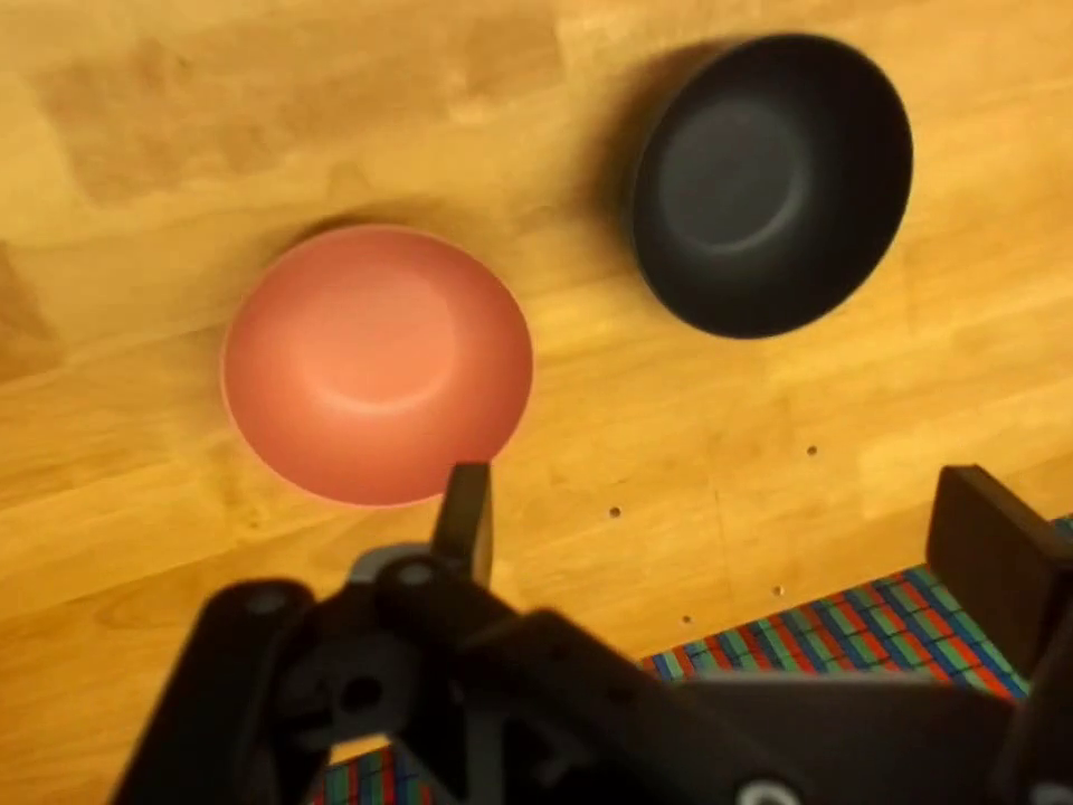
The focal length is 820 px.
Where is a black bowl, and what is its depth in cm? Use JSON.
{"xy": [775, 163], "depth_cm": 51.6}
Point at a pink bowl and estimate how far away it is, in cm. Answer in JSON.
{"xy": [378, 359], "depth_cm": 51.2}
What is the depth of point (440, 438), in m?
0.53
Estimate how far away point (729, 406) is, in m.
0.59
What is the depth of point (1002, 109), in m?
0.54
